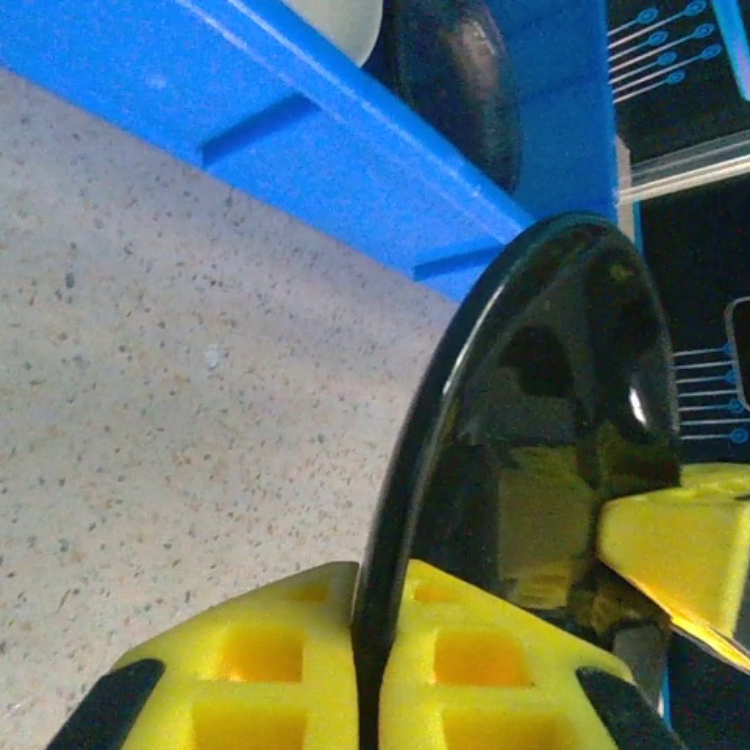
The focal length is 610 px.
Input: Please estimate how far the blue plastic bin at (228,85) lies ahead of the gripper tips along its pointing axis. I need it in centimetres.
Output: 14.6
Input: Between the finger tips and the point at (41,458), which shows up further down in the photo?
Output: the finger tips
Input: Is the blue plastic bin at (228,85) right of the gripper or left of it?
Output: left
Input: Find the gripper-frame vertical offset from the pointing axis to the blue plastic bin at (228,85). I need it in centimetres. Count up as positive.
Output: 6.7
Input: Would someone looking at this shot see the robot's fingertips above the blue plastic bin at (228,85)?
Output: no
